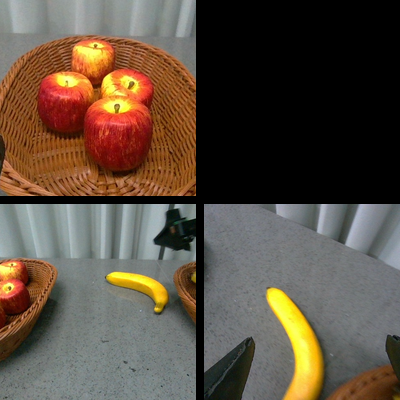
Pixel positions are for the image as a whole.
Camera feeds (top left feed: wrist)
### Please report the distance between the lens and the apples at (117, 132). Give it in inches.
9.1

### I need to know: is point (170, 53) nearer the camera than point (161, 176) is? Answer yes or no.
No.

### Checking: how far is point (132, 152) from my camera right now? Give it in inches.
9.5

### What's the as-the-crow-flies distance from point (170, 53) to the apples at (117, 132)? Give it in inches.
15.6

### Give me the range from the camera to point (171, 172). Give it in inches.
10.6

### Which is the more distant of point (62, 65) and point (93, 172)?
point (62, 65)

